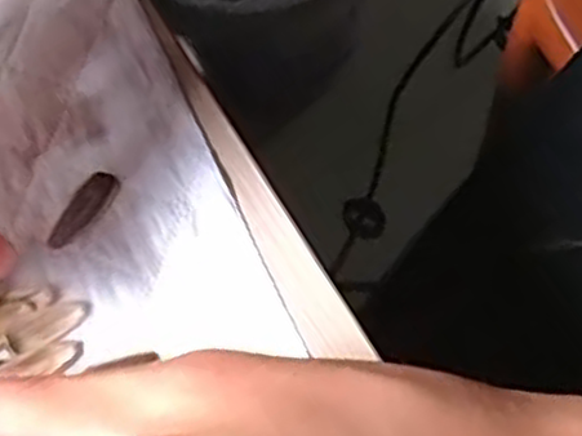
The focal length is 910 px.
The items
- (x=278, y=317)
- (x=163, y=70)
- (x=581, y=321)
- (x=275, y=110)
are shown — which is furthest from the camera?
(x=275, y=110)

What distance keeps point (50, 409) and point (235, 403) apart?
0.120ft

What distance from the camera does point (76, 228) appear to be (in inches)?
8.92

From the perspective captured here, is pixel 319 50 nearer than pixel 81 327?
No

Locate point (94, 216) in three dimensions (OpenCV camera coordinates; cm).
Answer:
(-4.8, 0.0, 22.7)

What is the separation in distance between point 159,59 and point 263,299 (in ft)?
0.231

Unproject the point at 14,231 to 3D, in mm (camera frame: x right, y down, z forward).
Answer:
(-68, 4, 229)

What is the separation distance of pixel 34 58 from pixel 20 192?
0.121 ft

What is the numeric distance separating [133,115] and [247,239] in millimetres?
45

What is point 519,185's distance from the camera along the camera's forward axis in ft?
1.430

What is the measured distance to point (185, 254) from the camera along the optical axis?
0.735 feet

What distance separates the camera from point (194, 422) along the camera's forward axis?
0.492 ft

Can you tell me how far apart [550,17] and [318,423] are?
19.68 inches

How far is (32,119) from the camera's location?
23.7cm

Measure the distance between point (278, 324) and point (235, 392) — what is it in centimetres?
6.1

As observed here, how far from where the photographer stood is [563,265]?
0.393 m

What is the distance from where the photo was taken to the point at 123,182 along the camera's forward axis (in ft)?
0.757

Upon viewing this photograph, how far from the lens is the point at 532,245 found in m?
0.408

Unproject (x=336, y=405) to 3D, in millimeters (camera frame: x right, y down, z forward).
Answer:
(8, 32, 151)

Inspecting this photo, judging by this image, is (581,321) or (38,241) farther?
(581,321)

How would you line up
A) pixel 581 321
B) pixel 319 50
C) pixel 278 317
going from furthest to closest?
pixel 319 50
pixel 581 321
pixel 278 317

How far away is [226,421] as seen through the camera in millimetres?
147

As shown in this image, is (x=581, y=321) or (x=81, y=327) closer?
(x=81, y=327)
